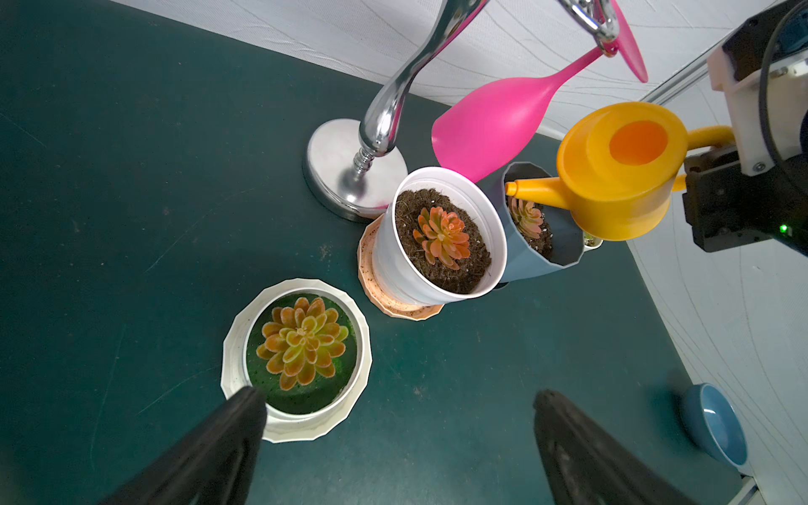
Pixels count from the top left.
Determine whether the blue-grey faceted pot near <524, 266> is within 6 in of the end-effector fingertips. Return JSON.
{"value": false}

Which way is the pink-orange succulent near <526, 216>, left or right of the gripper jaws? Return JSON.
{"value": "right"}

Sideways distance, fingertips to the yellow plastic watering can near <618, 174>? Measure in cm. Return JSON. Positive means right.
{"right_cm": 18.8}

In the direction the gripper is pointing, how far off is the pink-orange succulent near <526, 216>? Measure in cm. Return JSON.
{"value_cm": 26.3}

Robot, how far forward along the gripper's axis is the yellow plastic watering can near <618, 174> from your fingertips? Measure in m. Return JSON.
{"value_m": 0.180}

